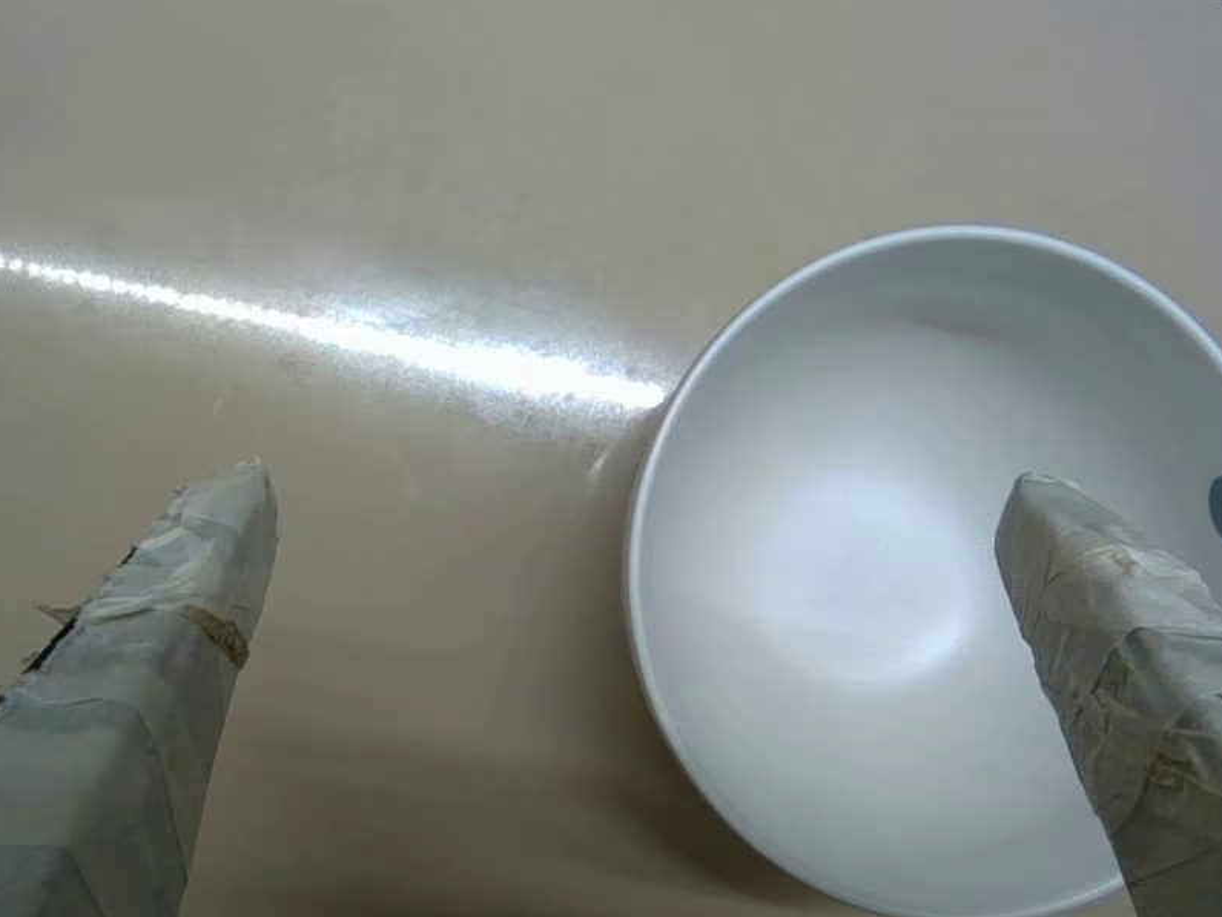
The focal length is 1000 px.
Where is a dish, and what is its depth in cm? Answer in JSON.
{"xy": [880, 612], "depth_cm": 20.9}
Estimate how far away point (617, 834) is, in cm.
22.1
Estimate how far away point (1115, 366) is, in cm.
17.3
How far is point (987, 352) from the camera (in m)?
0.184
